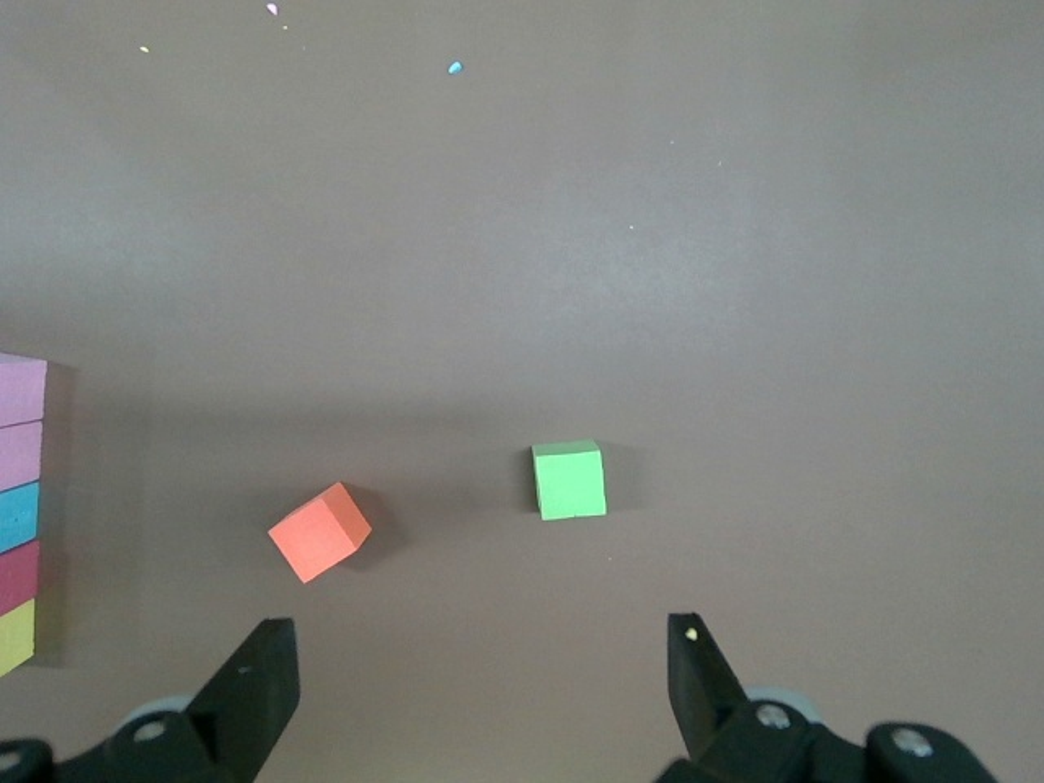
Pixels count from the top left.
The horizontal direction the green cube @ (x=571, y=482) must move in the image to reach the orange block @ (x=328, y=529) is left.
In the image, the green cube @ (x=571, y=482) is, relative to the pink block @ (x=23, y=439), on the right.
